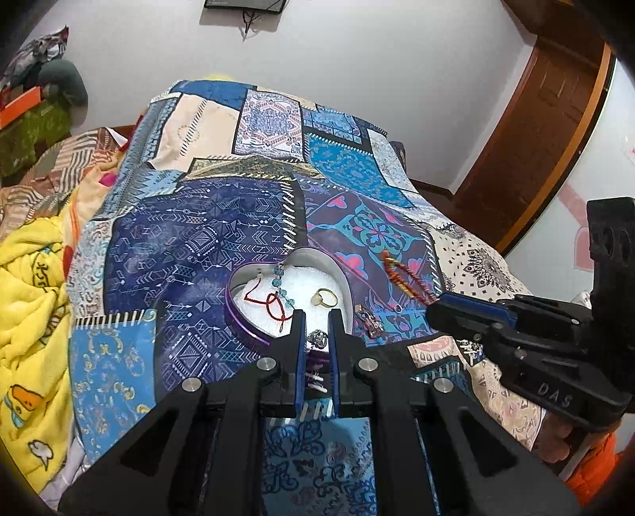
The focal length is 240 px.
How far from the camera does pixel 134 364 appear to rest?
0.128m

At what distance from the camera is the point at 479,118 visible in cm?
147.5

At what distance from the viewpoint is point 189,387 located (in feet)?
0.201

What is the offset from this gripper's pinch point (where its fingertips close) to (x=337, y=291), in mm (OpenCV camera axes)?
(15, -5, 69)

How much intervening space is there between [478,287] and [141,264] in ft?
1.352

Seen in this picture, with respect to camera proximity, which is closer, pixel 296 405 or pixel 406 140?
pixel 296 405

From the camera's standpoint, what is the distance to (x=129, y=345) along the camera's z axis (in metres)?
0.137

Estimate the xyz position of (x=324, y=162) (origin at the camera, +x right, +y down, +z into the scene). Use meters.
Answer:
(0.013, -0.225, 0.558)

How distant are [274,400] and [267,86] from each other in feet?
4.751

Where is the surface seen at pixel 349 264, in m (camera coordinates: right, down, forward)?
(0.032, 0.009, 0.257)

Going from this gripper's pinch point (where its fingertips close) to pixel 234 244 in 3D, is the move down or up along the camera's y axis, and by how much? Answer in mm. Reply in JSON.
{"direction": "up", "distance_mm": 46}

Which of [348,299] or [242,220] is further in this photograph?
[242,220]

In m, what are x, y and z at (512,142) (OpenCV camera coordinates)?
(1.574, -0.920, 1.343)

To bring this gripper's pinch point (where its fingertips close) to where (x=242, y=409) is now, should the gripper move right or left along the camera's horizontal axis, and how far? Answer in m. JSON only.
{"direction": "left", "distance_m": 0.021}

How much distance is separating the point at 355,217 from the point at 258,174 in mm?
139

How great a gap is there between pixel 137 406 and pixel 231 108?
63.7 cm

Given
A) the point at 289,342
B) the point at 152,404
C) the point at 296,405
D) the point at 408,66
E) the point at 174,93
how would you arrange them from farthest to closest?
1. the point at 408,66
2. the point at 174,93
3. the point at 152,404
4. the point at 289,342
5. the point at 296,405

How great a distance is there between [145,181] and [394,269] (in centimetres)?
35.0

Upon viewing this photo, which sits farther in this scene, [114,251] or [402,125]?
[402,125]

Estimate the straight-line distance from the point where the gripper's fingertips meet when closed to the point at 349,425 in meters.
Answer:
0.091

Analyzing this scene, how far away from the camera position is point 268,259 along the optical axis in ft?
0.750

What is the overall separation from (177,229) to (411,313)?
265mm

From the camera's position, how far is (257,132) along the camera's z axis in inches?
20.51

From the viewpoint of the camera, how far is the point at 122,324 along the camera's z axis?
152 millimetres

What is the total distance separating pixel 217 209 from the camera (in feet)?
0.769

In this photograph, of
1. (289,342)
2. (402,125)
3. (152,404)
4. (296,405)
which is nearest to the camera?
(296,405)

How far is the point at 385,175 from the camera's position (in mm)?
639
